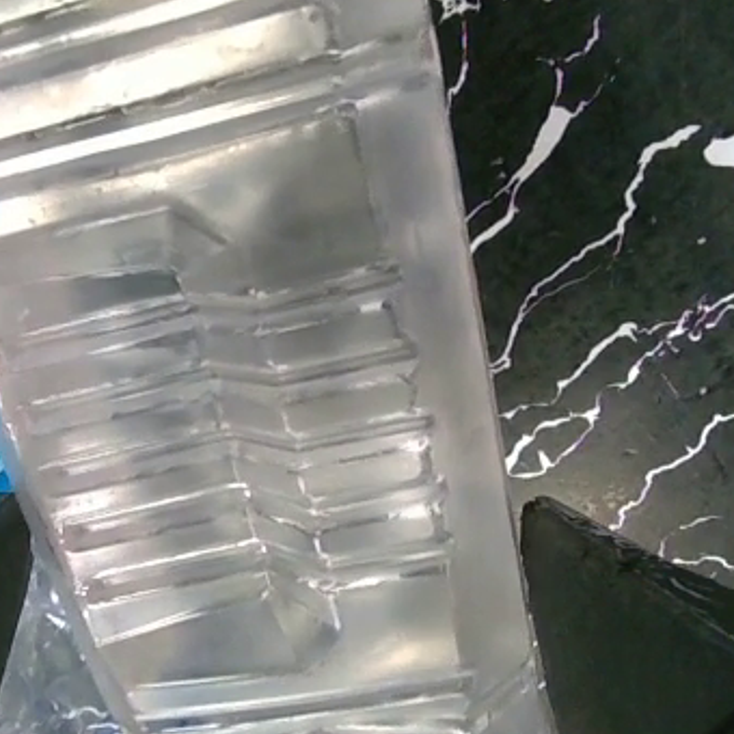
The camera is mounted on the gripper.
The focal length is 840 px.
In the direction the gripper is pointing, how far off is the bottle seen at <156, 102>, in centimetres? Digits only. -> 1.4
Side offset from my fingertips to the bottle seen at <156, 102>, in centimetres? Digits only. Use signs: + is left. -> 1.4
